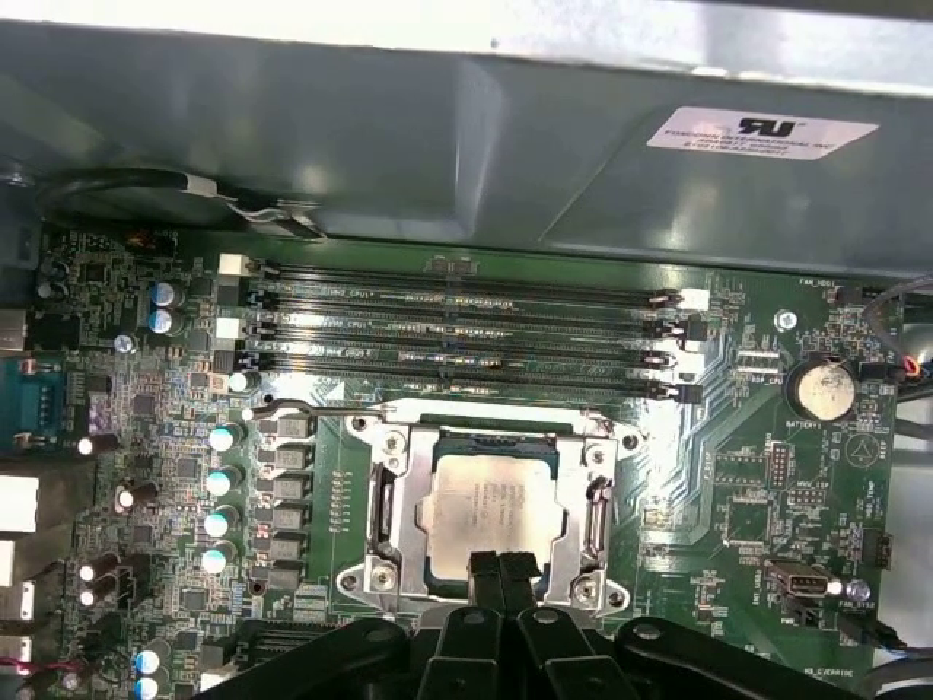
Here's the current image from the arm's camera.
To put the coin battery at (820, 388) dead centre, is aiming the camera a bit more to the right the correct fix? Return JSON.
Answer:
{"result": "yes"}
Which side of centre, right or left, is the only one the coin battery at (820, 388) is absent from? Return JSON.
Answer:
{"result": "left"}
